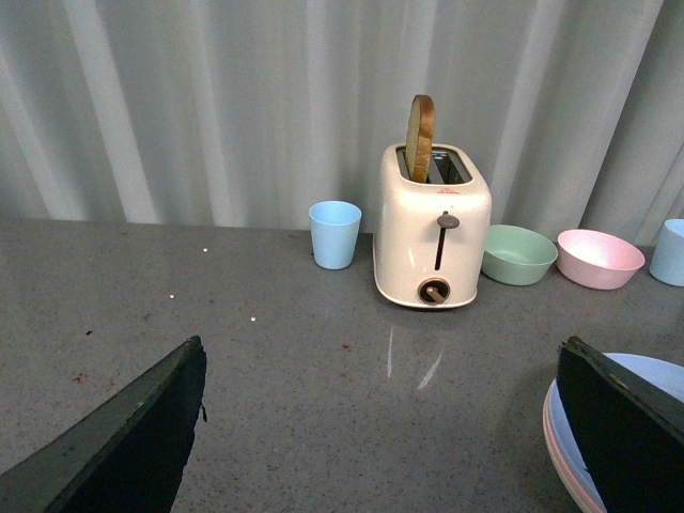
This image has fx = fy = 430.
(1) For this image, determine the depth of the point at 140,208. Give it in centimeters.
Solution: Roughly 75.0 cm.
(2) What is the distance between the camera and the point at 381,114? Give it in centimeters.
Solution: Its depth is about 66.0 cm.
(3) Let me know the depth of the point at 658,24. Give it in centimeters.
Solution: It's about 57.2 cm away.
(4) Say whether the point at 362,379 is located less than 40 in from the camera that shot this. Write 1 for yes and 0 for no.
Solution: 1
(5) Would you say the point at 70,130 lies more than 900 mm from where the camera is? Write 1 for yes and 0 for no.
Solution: 0
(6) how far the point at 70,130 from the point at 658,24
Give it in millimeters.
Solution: It's about 898 mm.
